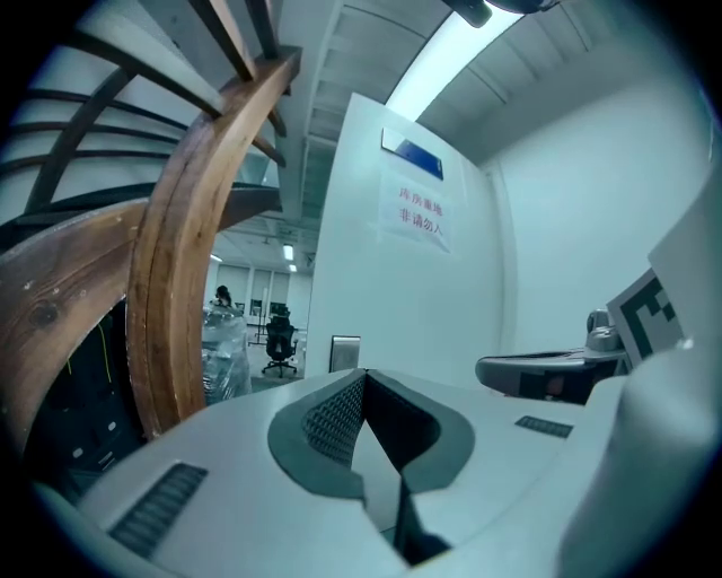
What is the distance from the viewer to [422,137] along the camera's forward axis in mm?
539

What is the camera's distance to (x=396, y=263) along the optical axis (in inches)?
17.83

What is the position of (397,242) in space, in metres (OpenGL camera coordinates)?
(0.096, 0.126, -0.458)

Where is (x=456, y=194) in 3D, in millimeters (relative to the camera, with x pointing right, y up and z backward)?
(374, 372, -583)

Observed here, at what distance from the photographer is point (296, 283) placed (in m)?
3.21

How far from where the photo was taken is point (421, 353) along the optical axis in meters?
0.47

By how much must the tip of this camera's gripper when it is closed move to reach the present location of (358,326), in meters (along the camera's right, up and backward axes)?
(-0.019, -0.041, -0.293)

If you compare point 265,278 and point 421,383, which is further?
point 265,278

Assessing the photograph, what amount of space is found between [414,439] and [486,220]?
2.970ft

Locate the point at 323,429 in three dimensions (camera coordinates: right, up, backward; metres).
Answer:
(-0.018, -0.066, -0.064)

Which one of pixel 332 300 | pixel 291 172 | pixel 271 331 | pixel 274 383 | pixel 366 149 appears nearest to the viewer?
pixel 332 300

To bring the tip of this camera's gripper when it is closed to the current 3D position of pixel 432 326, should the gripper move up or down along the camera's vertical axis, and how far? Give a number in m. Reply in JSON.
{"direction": "down", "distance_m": 0.067}

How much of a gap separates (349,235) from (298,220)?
226.8cm

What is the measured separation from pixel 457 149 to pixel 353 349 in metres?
1.44

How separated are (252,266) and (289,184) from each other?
6.935 ft

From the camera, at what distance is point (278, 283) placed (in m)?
3.08

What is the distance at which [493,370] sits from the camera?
0.11m

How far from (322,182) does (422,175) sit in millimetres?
1654

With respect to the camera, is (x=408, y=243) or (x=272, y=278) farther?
(x=272, y=278)

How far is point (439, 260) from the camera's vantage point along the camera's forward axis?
0.52m

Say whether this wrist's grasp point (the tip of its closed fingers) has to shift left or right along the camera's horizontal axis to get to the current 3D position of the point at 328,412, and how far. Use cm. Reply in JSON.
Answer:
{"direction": "left", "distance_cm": 2.4}

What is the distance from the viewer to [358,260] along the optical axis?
41.0 centimetres

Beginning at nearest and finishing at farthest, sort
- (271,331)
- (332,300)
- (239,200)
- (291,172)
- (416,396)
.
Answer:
(416,396) → (332,300) → (239,200) → (291,172) → (271,331)

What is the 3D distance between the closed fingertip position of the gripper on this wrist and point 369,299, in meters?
0.31

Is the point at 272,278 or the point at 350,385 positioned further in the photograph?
the point at 272,278

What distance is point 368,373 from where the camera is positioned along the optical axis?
99 millimetres

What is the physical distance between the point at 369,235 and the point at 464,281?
0.39 m
